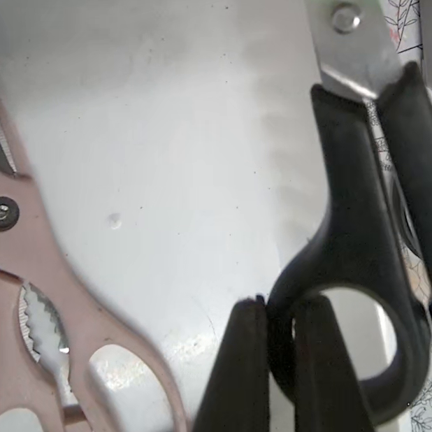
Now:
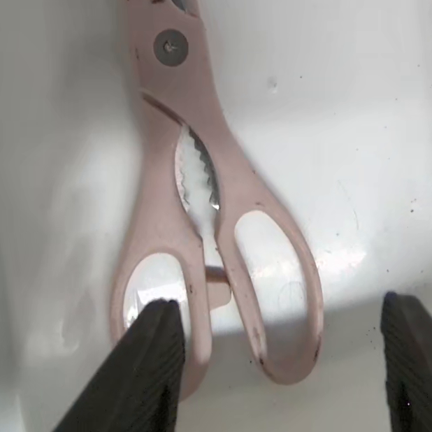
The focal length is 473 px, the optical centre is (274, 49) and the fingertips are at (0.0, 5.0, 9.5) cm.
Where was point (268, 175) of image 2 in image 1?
[118, 305]
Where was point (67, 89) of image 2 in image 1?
out of view
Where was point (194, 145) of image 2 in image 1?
[37, 298]
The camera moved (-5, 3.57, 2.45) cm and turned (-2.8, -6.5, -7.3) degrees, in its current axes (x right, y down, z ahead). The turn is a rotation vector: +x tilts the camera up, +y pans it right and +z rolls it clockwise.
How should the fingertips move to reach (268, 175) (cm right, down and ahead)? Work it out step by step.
In image 1: (118, 305)
Lens distortion: small
Without the rotation = (118, 305) rotated by (2.8, 6.5, 7.3) degrees = (151, 251)
Parallax in x = 151 - 268 = -117 px
Pixels from centre = 151 - 274 = -123 px
Depth = (focal length * move right - pixels from centre * move ahead) / parallax = (473 * (-5) - (-123) * 2.45) / (-117) = (-2365 - (-301.35)) / (-117) = -2063.65 / (-117) = 17.6 cm
Right of the camera ~ -0.2 cm
Down from the camera ~ 4.4 cm
From the fingertips = (right, down, depth) - fingertips = (-0.2, 4.4, 17.6) - (0.0, 5.0, 9.5) = (-0.2, -0.6, 8.1) cm
Would closing now pinch that exact spot? no
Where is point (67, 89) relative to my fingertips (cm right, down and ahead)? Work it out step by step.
In image 1: out of view, so can't triangulate
Depth by eye ~ 15.4 cm
Right of the camera = (x - centre x) * depth / focal length = (67 - 274) * 15.4 / 473 = -6.7 cm
Down from the camera = (y - centre y) * depth / focal length = (89 - 49) * 15.4 / 473 = 1.3 cm
From the fingertips = (right, down, depth) - fingertips = (-6.7, 1.3, 15.4) - (0.0, 5.0, 9.5) = (-6.7, -3.7, 5.9) cm
Would closing now pinch that exact spot? no
